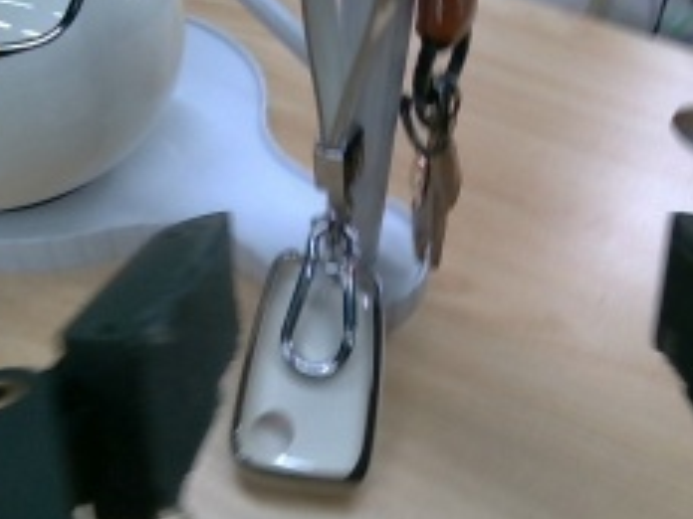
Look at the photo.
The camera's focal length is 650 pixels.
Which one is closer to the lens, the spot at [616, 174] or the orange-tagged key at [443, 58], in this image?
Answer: orange-tagged key at [443, 58]
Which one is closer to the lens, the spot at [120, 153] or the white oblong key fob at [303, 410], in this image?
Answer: white oblong key fob at [303, 410]
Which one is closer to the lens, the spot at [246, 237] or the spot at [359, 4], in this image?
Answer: spot at [359, 4]
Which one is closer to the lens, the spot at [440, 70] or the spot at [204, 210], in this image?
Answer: spot at [440, 70]
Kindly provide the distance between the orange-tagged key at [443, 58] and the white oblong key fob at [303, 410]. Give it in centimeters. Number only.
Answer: 10.6
